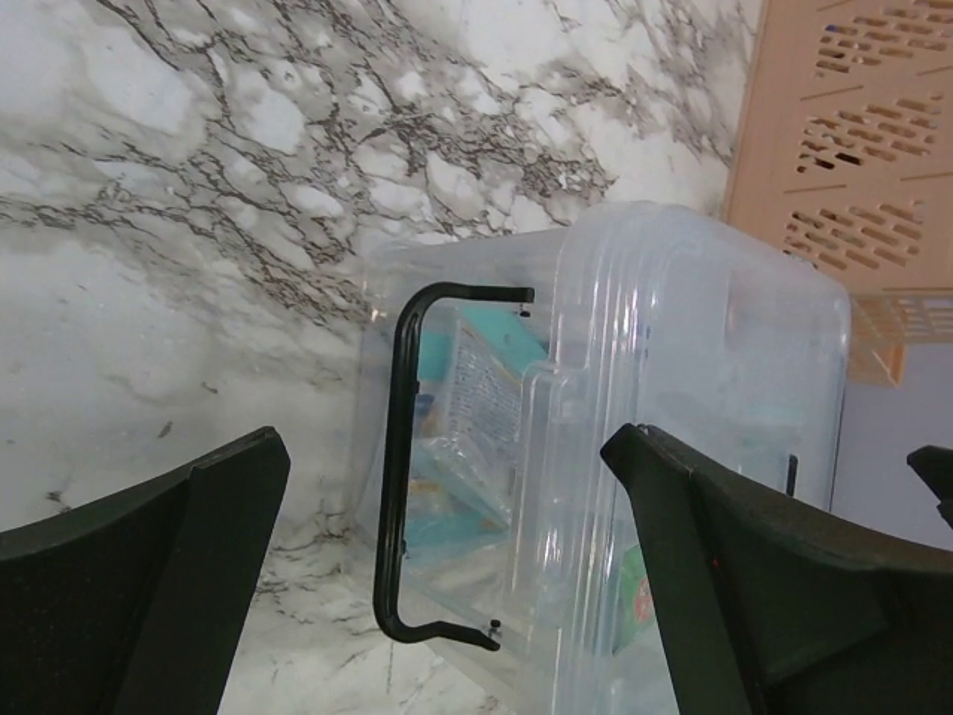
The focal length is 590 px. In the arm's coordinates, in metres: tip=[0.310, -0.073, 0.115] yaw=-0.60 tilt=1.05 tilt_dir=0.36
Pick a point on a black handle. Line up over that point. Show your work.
Black handle: pixel (405, 361)
Where the gripper would land: (396, 425)
Offset right in the picture ≈ 0.005 m
Offset up in the picture ≈ 0.018 m
Picture right, in the arm's axes = (cos(yaw), sin(yaw)) = (cos(-0.60), sin(-0.60)) = (0.825, -0.565)
Picture up, in the arm's axes = (-sin(yaw), cos(yaw)) = (0.565, 0.825)
Move = offset right × picture right + offset up × picture up = 0.005 × (0.825, -0.565) + 0.018 × (0.565, 0.825) = (0.014, 0.012) m
Target = tip + move = (0.310, -0.073) + (0.014, 0.012) = (0.324, -0.061) m
Length of the move = √(0.014² + 0.012²) = 0.018 m
Lined up already (within 0.02 m)? 0.018 < 0.02, so yes
